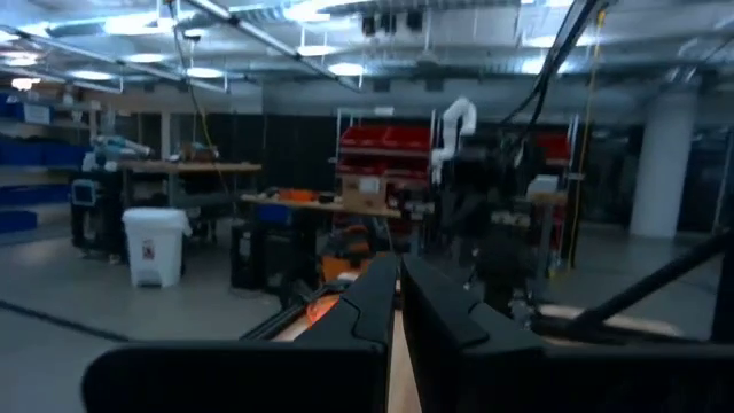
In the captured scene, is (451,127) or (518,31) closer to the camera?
(451,127)

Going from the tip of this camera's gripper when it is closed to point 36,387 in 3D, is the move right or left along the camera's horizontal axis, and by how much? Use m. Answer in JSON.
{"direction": "left", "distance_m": 1.622}

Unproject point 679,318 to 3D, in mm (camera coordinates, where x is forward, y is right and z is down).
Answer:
(2883, 2436, 852)

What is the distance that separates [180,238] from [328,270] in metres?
1.380

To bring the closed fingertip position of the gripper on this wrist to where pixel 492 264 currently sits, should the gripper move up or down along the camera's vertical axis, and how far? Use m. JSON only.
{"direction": "down", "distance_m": 0.088}

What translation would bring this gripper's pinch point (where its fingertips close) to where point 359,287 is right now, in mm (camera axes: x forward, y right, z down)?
(-30, -12, -2)

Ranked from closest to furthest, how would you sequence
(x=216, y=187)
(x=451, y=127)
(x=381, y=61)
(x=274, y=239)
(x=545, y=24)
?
(x=451, y=127) → (x=274, y=239) → (x=545, y=24) → (x=216, y=187) → (x=381, y=61)

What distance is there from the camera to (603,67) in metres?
4.150

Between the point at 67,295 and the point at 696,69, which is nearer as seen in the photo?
the point at 67,295

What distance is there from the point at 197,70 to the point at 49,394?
176.67 inches

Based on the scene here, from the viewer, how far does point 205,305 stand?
9.285ft

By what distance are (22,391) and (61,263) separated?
232.9cm

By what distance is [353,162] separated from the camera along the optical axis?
14.546 ft

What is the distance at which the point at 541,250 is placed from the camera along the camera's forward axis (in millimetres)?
2645

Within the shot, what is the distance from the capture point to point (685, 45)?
3.701 metres

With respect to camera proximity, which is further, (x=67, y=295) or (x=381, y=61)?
(x=381, y=61)

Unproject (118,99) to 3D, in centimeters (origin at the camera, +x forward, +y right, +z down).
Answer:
(520.5, -355.2, -156.7)

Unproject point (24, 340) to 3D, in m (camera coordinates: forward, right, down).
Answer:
(2.195, -2.057, 0.777)

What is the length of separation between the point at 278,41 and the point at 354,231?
253.7 centimetres

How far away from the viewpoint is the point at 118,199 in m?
3.607

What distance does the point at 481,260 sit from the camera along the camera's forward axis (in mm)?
733

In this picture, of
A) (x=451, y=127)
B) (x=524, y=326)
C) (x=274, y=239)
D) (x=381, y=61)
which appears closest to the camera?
(x=524, y=326)

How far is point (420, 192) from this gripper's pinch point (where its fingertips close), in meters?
0.442

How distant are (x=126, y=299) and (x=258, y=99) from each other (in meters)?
3.259

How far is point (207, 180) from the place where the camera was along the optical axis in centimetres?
394.7

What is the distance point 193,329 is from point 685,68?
5.485 meters

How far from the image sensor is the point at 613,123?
4.854m
